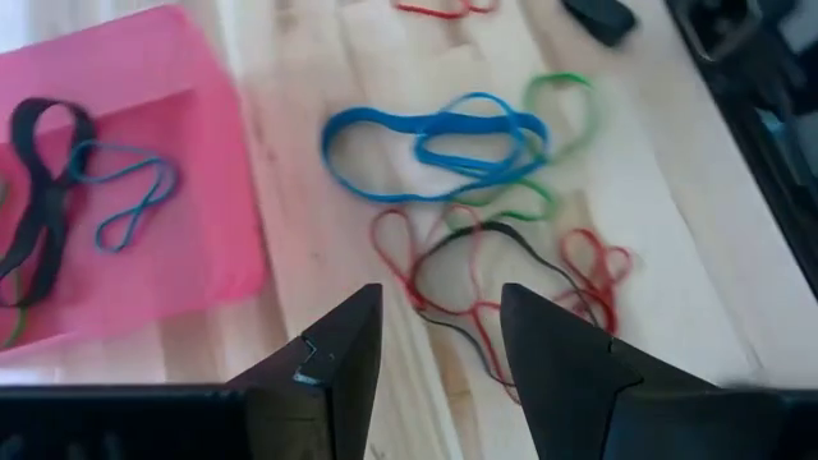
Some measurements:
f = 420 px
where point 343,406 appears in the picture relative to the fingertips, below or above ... below
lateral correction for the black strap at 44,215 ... left
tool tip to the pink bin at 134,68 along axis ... 21 cm
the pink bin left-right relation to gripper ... left
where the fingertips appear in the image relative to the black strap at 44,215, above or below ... below
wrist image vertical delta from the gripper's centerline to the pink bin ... up 7 cm
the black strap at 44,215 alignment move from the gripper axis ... left 28 cm, down 3 cm
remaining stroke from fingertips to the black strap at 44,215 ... 18 cm
